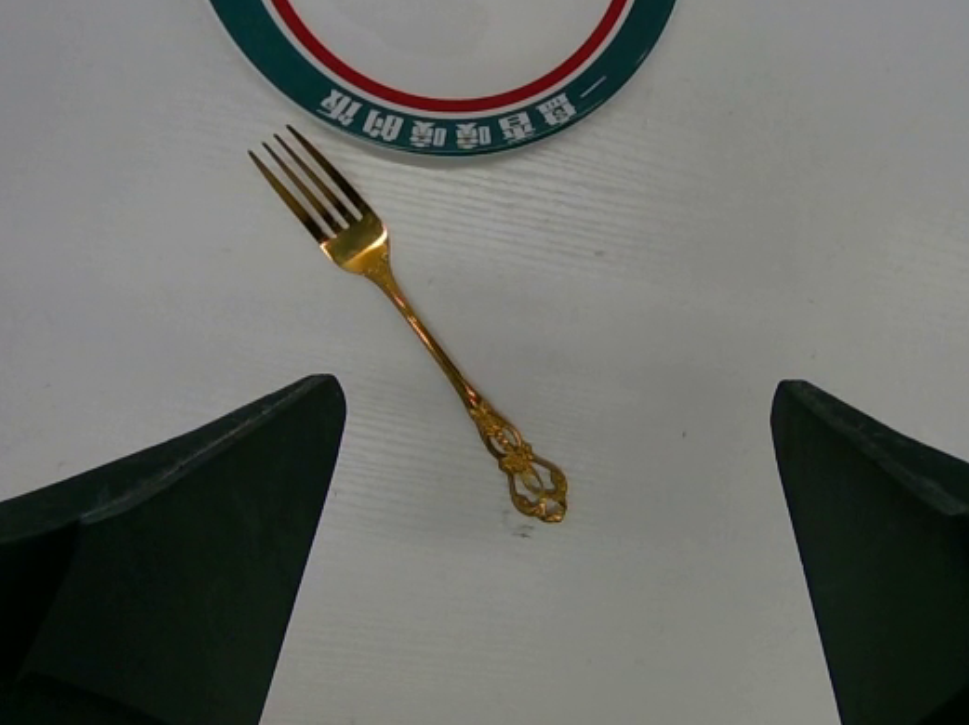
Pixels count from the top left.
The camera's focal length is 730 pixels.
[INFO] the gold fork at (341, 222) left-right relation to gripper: left
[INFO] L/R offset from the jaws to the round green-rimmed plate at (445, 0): left 0.05 meters
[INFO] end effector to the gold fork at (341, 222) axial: 0.14 meters
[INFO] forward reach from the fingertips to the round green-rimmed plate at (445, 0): 0.21 meters
